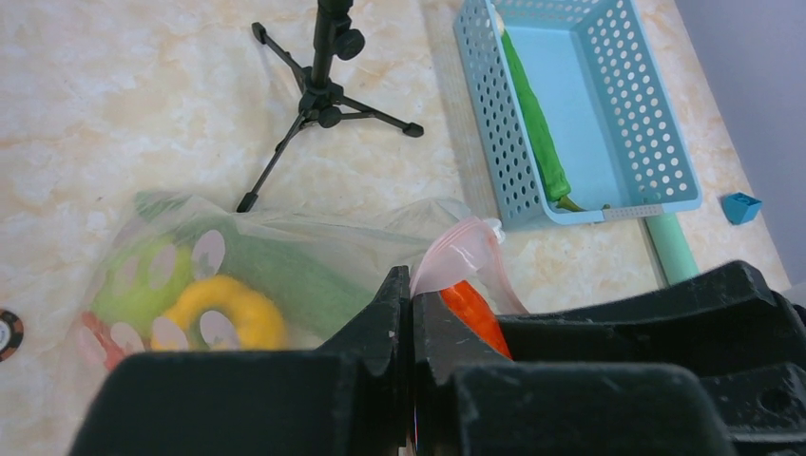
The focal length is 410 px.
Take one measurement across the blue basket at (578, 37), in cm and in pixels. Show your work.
Physical span ≈ 21.9 cm
Edge pixels: (480, 129), (661, 84)
Span in pixels = sqrt((661 - 480)^2 + (129 - 84)^2) = 187 px
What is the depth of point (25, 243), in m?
0.311
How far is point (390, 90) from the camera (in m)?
0.448
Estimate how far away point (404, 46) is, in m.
0.470
